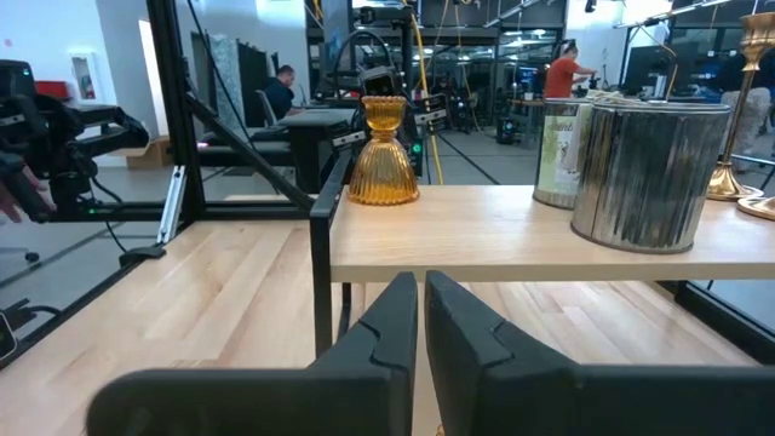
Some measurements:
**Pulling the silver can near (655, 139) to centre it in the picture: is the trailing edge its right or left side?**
Right.

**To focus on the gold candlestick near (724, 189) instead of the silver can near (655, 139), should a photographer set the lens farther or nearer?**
Farther.

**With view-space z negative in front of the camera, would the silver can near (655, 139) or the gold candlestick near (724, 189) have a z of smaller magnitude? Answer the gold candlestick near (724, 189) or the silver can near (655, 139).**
The silver can.

